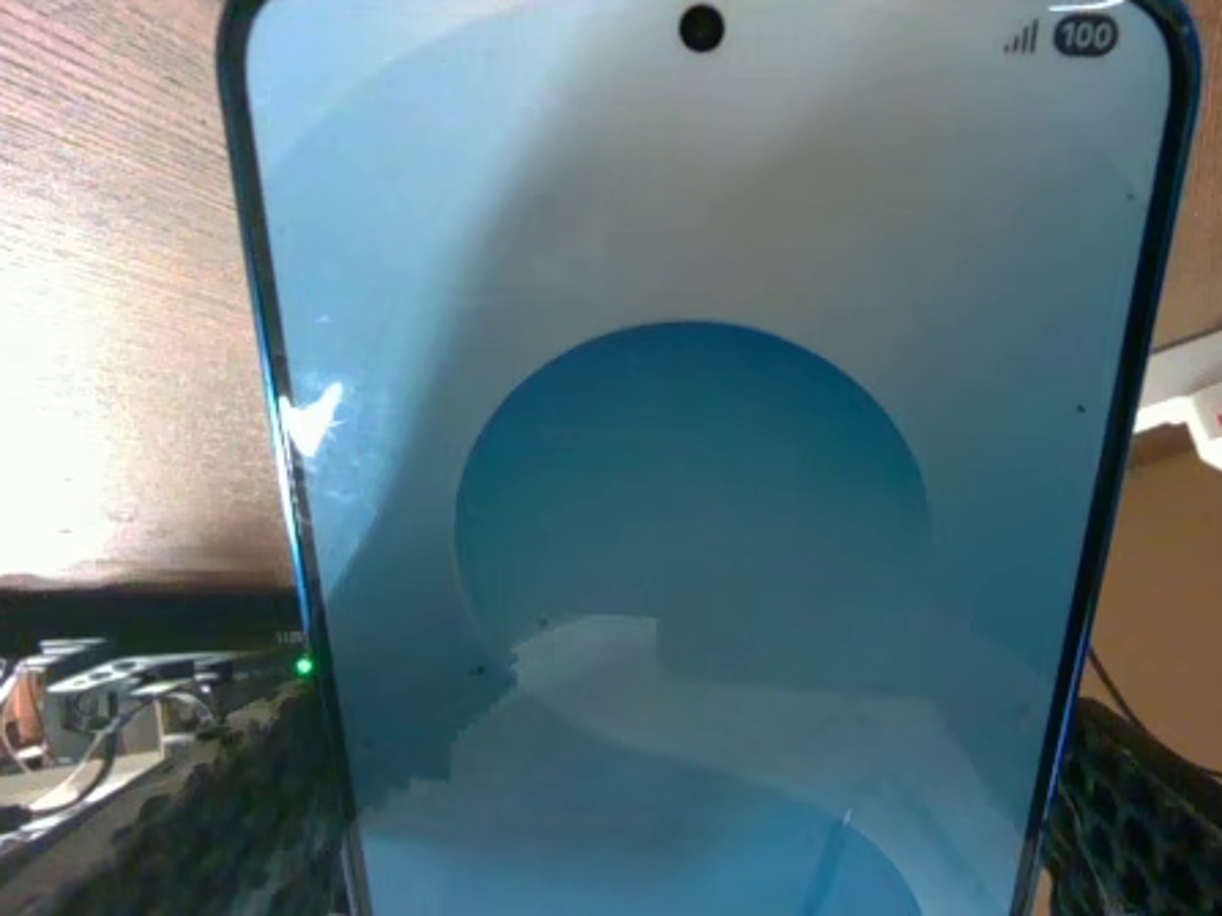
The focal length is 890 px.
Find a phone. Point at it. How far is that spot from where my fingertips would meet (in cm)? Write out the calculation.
Where the fingertips would meet: at (701, 739), depth ≈ 9.5 cm
Phone: at (703, 217), depth ≈ 6.4 cm
Forward = object depth - fingertip depth = 6.4 - 9.5 = -3.1 cm
Right of the fingertips ≈ 0.1 cm
Down from the fingertips ≈ -4.9 cm
Straight-line distance = √(forward² + right² + down²) = √((-3.1)² + 0.1² + (-4.9)²) = 5.8 cm
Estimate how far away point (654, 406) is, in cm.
7.1
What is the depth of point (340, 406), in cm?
7.2
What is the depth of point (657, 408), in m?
0.071
